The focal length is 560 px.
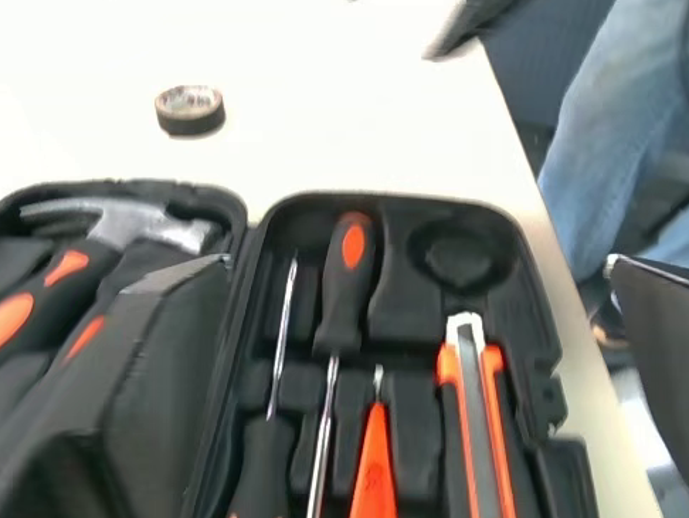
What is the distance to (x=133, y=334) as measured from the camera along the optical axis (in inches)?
2.76

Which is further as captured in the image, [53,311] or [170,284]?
[53,311]

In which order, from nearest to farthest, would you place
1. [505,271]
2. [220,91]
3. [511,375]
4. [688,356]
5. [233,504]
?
[688,356], [233,504], [511,375], [505,271], [220,91]

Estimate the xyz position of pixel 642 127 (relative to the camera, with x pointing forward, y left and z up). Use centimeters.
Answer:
(83.1, -45.9, 20.4)

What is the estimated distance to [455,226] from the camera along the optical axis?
308mm

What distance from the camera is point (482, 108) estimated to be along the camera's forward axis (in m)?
0.446

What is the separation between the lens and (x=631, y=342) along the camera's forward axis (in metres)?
0.092

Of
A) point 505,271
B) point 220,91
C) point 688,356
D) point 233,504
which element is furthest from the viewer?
point 220,91

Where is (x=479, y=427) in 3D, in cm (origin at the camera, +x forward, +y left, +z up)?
(22.1, -5.4, -6.7)

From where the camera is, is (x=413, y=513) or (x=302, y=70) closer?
(x=413, y=513)

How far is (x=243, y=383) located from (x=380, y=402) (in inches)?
2.24

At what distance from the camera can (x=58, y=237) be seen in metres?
0.301

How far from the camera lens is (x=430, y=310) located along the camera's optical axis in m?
0.261

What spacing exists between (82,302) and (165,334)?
21.3 centimetres

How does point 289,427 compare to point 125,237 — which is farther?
point 125,237

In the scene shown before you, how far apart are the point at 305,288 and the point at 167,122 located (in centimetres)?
19.9

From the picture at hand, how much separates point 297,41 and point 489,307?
351 millimetres

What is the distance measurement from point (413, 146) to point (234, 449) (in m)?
0.259

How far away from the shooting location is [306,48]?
50.3 centimetres

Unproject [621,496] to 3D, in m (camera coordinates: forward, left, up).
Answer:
(0.225, -0.114, -0.098)

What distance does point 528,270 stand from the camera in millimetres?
274

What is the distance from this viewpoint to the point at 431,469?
20.9 cm
